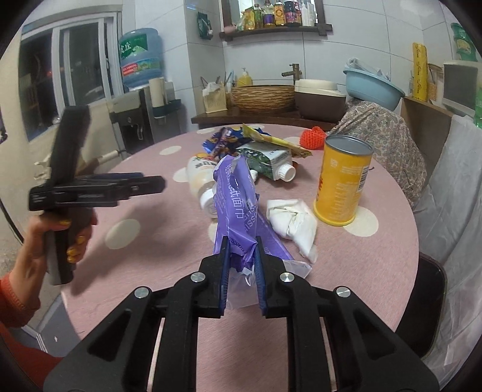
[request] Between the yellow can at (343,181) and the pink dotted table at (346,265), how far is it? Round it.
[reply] 10 centimetres.
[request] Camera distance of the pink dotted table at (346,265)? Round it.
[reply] 18 centimetres.
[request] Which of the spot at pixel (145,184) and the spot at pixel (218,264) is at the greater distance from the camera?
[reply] The spot at pixel (145,184).
